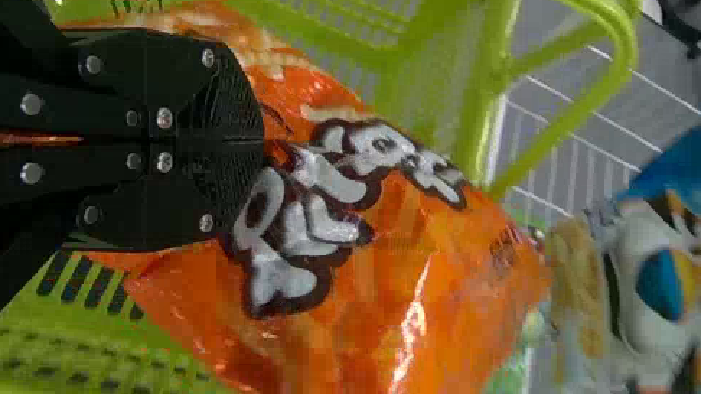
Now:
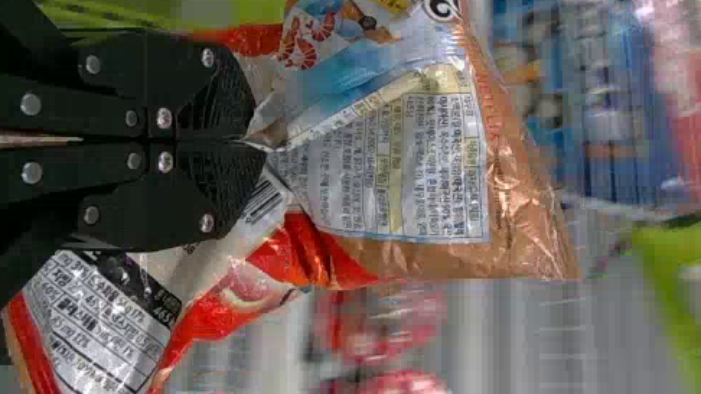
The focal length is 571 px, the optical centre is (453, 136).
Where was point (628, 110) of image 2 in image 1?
out of view
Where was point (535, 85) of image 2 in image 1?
out of view
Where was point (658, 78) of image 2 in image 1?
out of view
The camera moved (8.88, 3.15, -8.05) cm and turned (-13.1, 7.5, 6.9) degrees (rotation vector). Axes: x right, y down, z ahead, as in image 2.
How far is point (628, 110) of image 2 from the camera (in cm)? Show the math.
In image 1: out of view, so can't triangulate
Estimated depth ≈ 47.4 cm
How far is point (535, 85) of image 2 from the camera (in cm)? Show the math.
In image 1: out of view, so can't triangulate
Estimated depth ≈ 49.4 cm
